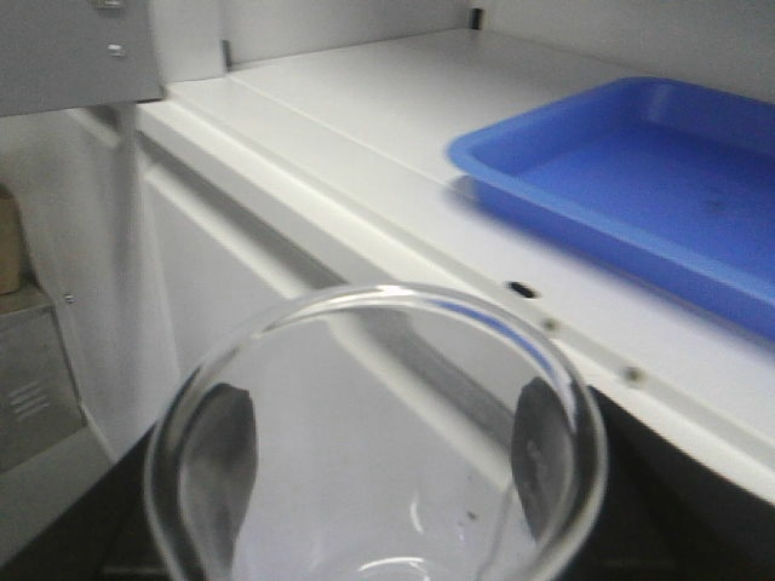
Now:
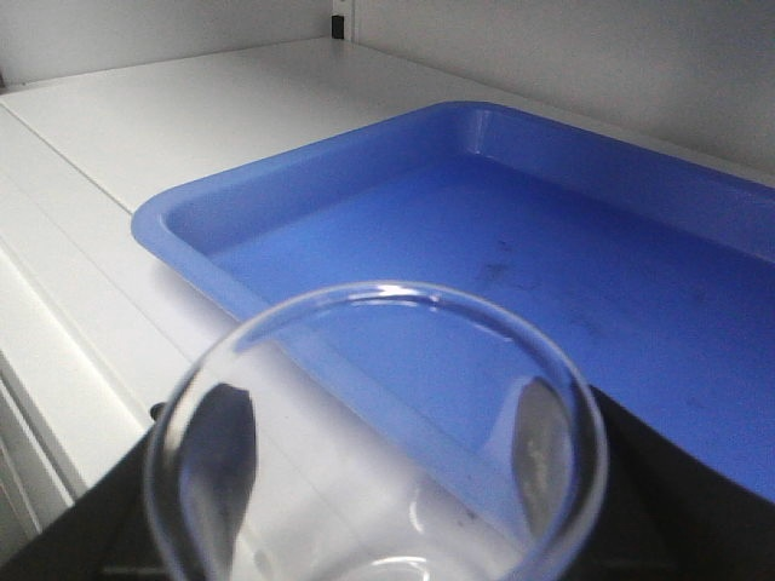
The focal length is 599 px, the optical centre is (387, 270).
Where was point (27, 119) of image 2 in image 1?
[265, 92]
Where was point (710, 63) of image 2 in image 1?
out of view
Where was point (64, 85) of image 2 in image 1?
[274, 66]
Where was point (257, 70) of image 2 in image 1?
[423, 55]
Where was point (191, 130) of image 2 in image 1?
[402, 101]
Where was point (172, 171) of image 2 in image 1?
[411, 131]
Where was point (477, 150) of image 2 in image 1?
[658, 119]
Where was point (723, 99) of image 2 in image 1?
out of view
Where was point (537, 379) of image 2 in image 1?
on the gripper
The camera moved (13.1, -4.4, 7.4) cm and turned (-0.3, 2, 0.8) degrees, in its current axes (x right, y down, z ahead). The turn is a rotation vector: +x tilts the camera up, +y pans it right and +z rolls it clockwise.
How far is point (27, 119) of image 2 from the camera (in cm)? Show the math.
Same point in image 1: (265, 92)
Lens distortion: small
With the camera's turn undone = (265, 92) rotated by (0.3, -2, -0.8) degrees = (240, 89)
Shift in x = 240 - 27 = 213 px
Pixels from centre = 240 - 387 = -147 px
Depth = (focal length * move right - pixels from centre * move ahead) / shift = (599 * 13.1 - (-147) * 7.4) / 213 = (7846.9 - (-1087.8)) / 213 = 8934.7 / 213 = 41.9 cm
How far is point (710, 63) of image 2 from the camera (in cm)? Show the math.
Same point in image 1: out of view, so can't triangulate
Depth ≈ 42.9 cm
